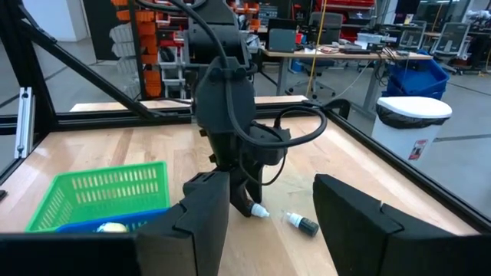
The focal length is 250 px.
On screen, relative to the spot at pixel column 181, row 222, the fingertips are higher.
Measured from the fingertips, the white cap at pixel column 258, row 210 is 11.0 inches away.
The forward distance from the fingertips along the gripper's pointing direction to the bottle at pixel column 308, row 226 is 7.4 inches.
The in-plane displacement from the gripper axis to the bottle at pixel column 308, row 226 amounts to 2.9 inches to the right and 7.2 inches down.
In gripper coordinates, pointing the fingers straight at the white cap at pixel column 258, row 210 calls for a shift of 0.2 inches to the right and 6.9 inches down.
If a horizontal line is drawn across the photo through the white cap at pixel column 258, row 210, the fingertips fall above it.
